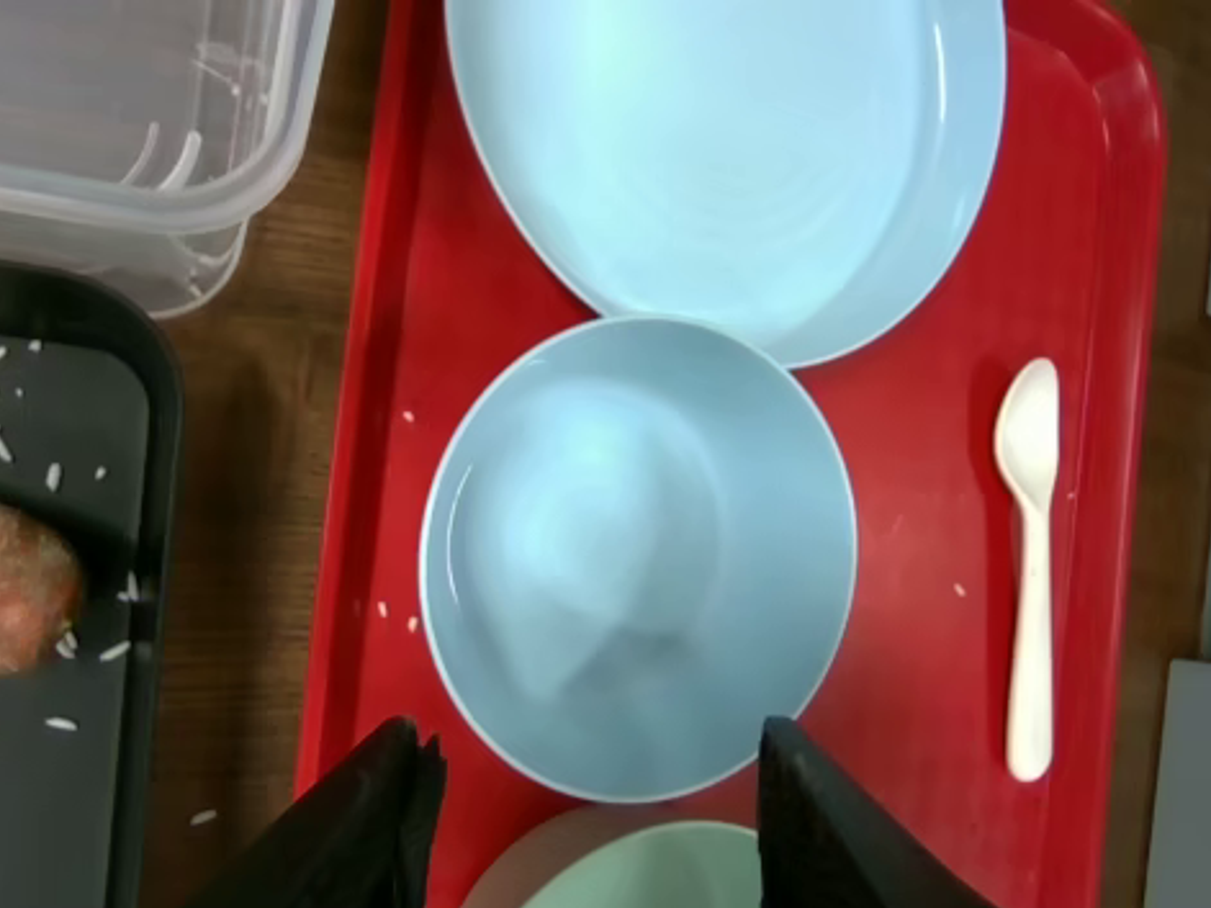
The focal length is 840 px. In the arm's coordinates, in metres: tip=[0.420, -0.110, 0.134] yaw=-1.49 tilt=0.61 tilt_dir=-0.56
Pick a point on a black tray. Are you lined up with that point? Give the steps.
Black tray: at (34, 798)
Where the gripper would land if it went straight down: (418, 622)
Error right in the picture ≈ -0.082 m
Error up in the picture ≈ -0.045 m
Picture right, in the arm's axes = (cos(yaw), sin(yaw)) = (cos(-1.49), sin(-1.49)) = (0.081, -0.997)
Picture up, in the arm's axes = (-sin(yaw), cos(yaw)) = (0.997, 0.081)
Move = error right × picture right + error up × picture up = -0.082 × (0.081, -0.997) + (-0.045) × (0.997, 0.081) = (-0.052, 0.078) m
Target = tip + move = (0.420, -0.110) + (-0.052, 0.078) = (0.368, -0.032) m
Length of the move = √((-0.052)² + 0.078²) = 0.094 m
Lined up (within 0.02 m)? 0.094 ≥ 0.02, so no
